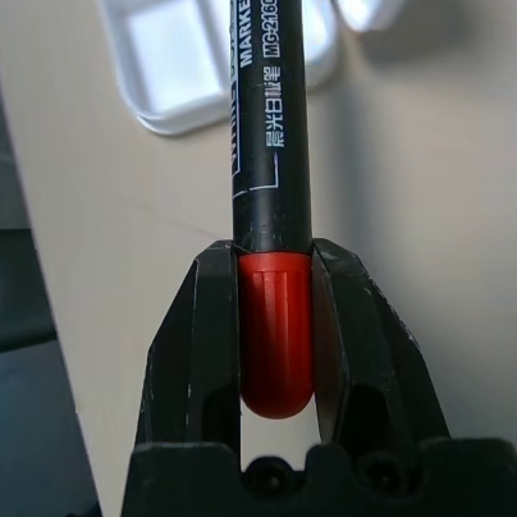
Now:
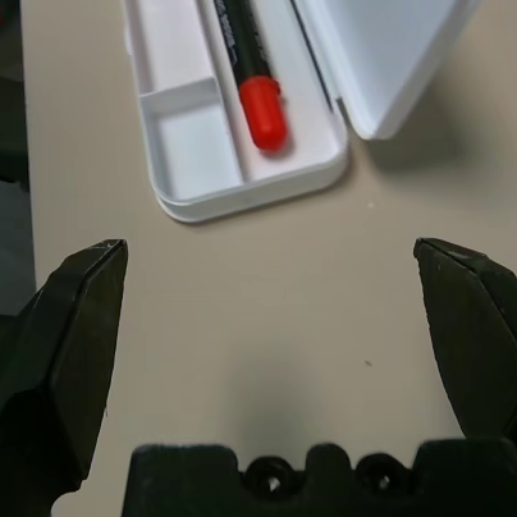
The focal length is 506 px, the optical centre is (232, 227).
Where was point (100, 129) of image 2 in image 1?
[63, 36]
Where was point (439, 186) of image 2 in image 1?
[441, 73]
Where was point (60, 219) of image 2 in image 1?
[36, 143]
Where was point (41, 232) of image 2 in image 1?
[19, 158]
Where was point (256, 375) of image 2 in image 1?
hidden
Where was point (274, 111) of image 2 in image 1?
hidden
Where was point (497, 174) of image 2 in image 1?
[507, 54]
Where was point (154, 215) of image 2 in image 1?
[133, 131]
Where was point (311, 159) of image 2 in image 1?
hidden
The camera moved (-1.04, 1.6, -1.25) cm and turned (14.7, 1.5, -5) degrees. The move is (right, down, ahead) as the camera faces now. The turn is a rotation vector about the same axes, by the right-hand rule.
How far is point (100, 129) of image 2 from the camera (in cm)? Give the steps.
In image 1: (63, 36)
Lens distortion: small
Without the rotation = (63, 36) rotated by (-14.7, -1.5, 5) degrees = (70, 159)
Parallax in x = 70 - 100 = -30 px
Pixels from centre = 70 - 232 = -162 px
Depth = (focal length * move right - pixels from centre * move ahead) / parallax = (506 * (-1.04) - (-162) * (-1.25)) / (-30) = (-526.24 - 202.5) / (-30) = -728.74 / (-30) = 24.3 cm
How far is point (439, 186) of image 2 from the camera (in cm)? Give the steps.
In image 1: (441, 73)
Lens distortion: small
Without the rotation = (441, 73) rotated by (-14.7, -1.5, 5) degrees = (424, 225)
Parallax in y = 225 - 186 = 39 px
Pixels from centre = 225 - 227 = -2 px
Depth = (focal length * move down - pixels from centre * move ahead) / parallax = (506 * 1.6 - (-2) * (-1.25)) / 39 = (809.6 - 2.5) / 39 = 807.1 / 39 = 20.7 cm
